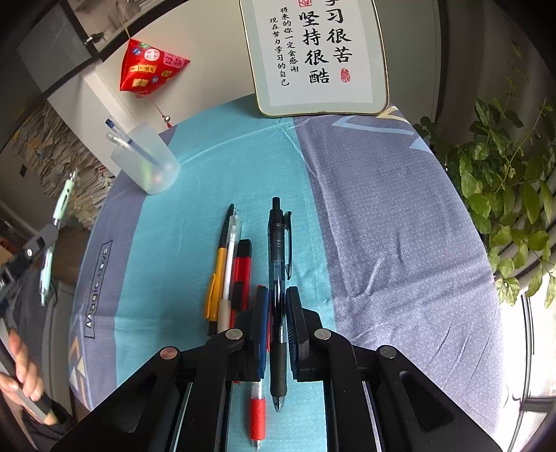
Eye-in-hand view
Query: Which object has the greater depth, point x=319, y=119 or point x=443, y=225? Tell me briefly.
Result: Point x=319, y=119, I'd say.
Query: Find the real distance, not the image one, between point x=356, y=134 and point x=443, y=225. In inches, please. Tell me briefly.
Result: That's roughly 5.9 inches.
Query: Which is farther away in this picture, the dark pen seen at x=276, y=250 or point x=356, y=134? Tell me briefly.
Result: My answer is point x=356, y=134.
Query: Report the depth value at point x=453, y=254. In inches, please. Tell me briefly.
Result: Point x=453, y=254 sits about 5.3 inches away.
Query: dist the dark pen seen at x=276, y=250 to point x=215, y=309, in inches? Tell me briefly.
Result: 3.1 inches or so.
Query: I'm wondering how far point x=305, y=379 is from point x=119, y=197. In inches, please. Tell me briefly.
Result: Roughly 17.5 inches.
Query: What's the depth of point x=215, y=309 in this frame, in inches? Tell me briefly.
Result: Maybe 6.5 inches.
Query: Is point x=119, y=197 further back in the scene than point x=305, y=379?
Result: Yes.
